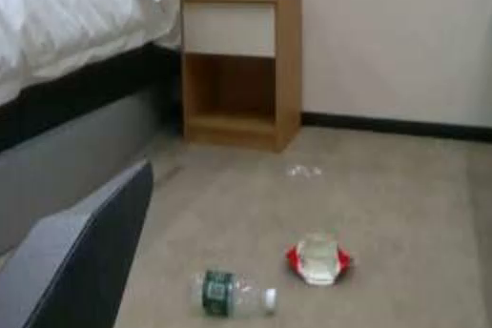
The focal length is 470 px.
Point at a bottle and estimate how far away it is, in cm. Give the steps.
Location: (226, 296)
Edge pixels: (192, 293), (276, 293)
Apparent size = 276 - 192 = 84 px
Actual size ≈ 17.1 cm
Distance from the camera = focal length × actual size / apparent size = 470 × 17.1 / 84 = 95.7 cm
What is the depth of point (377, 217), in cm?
133.7
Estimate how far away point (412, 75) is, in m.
1.919
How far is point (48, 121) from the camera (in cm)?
127.0
